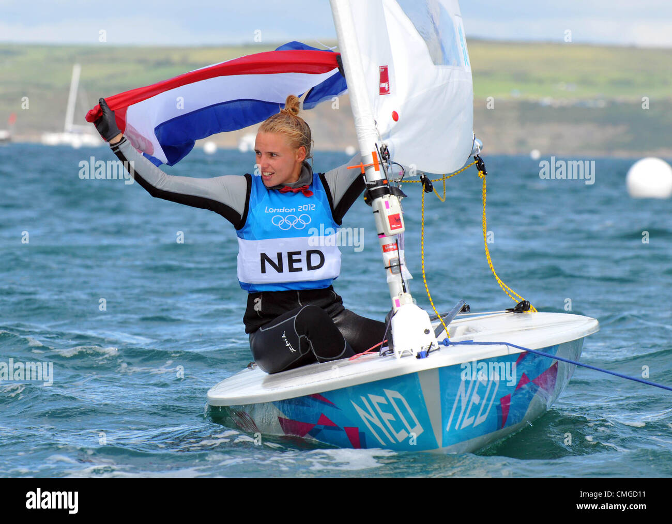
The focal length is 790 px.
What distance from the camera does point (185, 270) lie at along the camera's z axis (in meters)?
11.6

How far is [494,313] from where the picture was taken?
554cm

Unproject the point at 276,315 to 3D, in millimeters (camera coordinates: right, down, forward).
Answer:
(-333, 298, 4430)

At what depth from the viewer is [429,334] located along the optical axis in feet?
12.5

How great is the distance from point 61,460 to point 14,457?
275 millimetres

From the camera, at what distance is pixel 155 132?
15.6ft

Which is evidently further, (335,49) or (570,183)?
(570,183)

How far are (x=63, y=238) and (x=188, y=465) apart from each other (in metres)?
11.2

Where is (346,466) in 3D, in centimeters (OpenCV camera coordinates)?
(5, 101, 390)

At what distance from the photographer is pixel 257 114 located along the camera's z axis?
5.11 m

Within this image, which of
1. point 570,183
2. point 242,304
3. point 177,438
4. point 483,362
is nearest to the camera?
point 483,362

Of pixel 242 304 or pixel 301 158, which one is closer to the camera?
pixel 301 158

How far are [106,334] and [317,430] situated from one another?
4.04 metres

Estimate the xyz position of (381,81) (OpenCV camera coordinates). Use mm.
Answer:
(239, -953, 4207)

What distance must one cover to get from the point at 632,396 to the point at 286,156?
3.20 meters

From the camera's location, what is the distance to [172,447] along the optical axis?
14.6 ft

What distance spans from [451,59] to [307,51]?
2.93 feet

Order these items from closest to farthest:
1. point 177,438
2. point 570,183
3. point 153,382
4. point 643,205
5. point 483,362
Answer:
point 483,362
point 177,438
point 153,382
point 643,205
point 570,183

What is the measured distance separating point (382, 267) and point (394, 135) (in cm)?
827

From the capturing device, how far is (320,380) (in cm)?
387

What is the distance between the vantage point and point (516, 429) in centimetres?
437

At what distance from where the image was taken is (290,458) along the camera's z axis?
4.09 m

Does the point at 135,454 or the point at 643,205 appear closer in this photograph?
the point at 135,454
